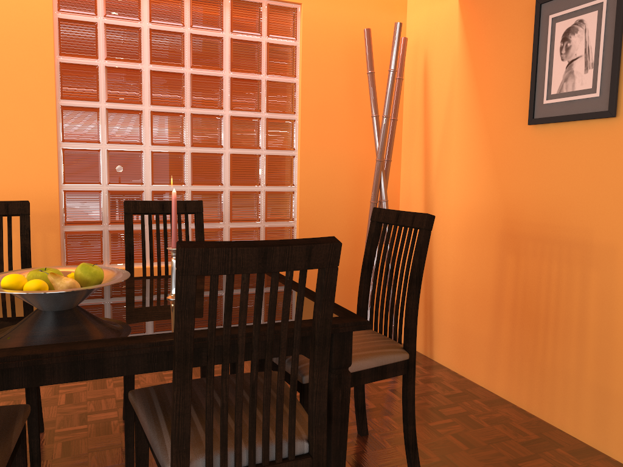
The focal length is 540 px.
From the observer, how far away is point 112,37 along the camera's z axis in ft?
7.52

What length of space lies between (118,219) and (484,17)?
180 cm

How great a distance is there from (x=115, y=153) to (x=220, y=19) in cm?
77

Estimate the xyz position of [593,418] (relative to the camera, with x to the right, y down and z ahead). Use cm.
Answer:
(96, 63, 183)

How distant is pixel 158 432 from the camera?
1043 millimetres

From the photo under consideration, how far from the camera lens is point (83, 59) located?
7.42 feet

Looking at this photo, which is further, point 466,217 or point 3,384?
point 466,217

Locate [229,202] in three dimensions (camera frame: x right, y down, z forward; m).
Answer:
(-0.39, -0.15, 2.57)

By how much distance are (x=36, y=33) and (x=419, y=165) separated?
1810 millimetres

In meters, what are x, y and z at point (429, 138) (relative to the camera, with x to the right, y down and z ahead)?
(0.58, -0.47, 2.66)

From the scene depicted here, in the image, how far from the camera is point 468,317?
2423 mm

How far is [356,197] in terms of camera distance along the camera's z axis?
9.24ft

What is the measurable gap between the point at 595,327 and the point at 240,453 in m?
1.38

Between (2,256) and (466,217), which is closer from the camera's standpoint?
(2,256)

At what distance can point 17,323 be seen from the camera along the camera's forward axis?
3.83 feet

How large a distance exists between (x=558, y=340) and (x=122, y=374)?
155cm

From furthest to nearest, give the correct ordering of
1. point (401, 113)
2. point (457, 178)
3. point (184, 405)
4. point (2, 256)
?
point (401, 113)
point (457, 178)
point (2, 256)
point (184, 405)

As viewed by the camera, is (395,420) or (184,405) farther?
(395,420)

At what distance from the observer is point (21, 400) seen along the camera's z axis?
2.12 m

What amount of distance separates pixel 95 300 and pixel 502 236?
158 cm

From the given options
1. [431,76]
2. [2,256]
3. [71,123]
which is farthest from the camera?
[431,76]

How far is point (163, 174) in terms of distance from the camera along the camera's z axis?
2.44m

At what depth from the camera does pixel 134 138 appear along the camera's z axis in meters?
2.38
